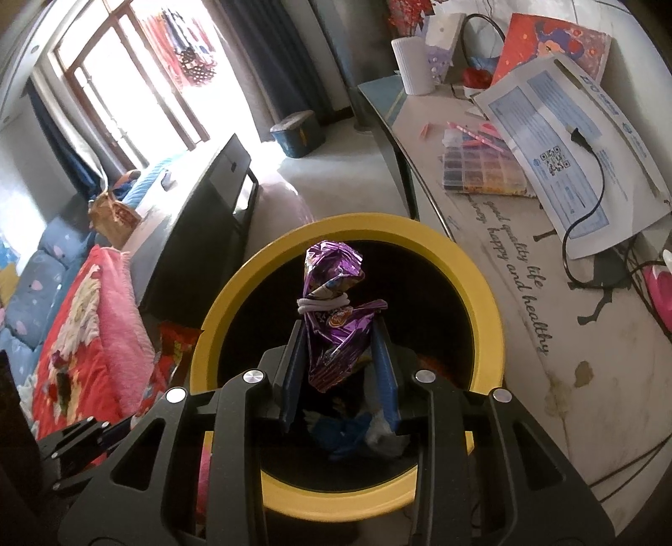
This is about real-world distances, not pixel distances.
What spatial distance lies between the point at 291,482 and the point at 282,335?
7.25 inches

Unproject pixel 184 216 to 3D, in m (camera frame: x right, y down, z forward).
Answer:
(-0.521, -0.173, 0.770)

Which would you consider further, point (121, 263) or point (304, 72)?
point (304, 72)

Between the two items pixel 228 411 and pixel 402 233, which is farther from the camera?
pixel 402 233

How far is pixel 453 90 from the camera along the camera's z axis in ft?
1.911

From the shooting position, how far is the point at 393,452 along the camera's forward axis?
23.0 centimetres

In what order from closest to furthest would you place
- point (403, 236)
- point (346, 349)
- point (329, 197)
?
point (346, 349) → point (403, 236) → point (329, 197)

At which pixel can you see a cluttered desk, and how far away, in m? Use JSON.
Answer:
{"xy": [495, 235], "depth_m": 0.276}

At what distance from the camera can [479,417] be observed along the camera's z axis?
0.062 m

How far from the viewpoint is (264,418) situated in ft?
0.209

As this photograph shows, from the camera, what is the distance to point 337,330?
112 millimetres

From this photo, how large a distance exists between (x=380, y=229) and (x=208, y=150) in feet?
4.396

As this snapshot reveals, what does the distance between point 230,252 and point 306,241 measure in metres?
0.890

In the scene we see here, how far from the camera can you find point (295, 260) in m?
0.280

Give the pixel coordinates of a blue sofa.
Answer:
[38,289]

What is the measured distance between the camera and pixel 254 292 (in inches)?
10.79

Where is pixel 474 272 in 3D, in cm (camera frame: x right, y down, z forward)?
(10.3, 0.4, 17.3)

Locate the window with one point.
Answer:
(122, 87)

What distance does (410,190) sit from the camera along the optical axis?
616 millimetres

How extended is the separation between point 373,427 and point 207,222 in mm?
930
